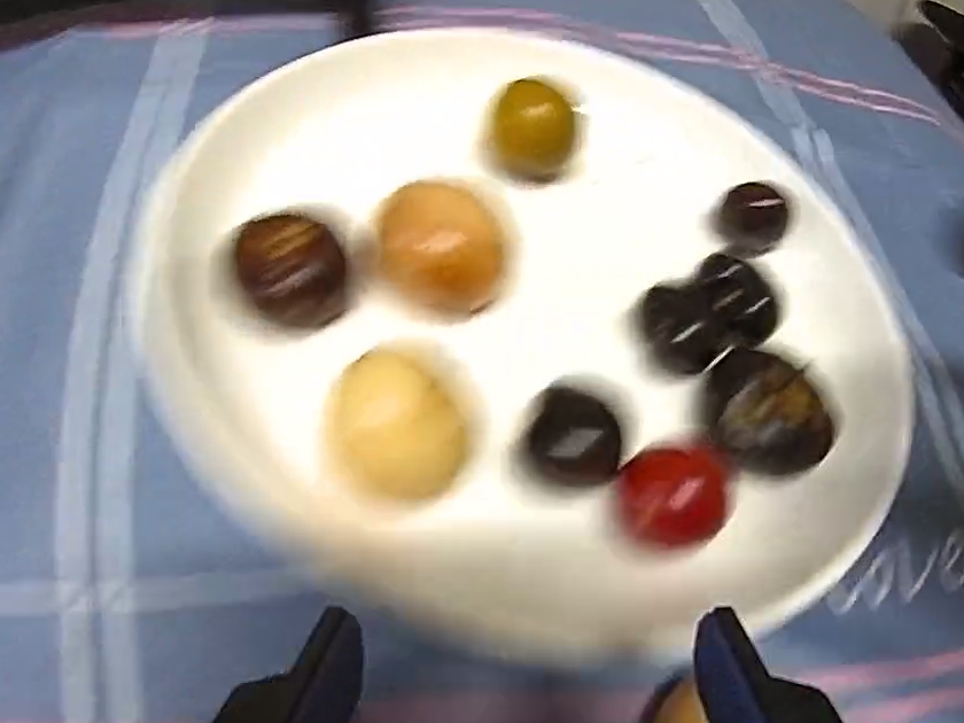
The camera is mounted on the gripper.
Q1. In terms of the image's left and right, which way does the red fruit seen at (673,494) go to reach the white plate seen at (205,193)? Format: JSON
A1. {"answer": "left"}

Q2. Would the red fruit seen at (673,494) be too wide for fingers opened to 10 mm? Format: JSON
A2. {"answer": true}

Q3. In the image, to move the red fruit seen at (673,494) to the white plate seen at (205,193), is the direction down or up? Format: JSON
A3. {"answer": "up"}

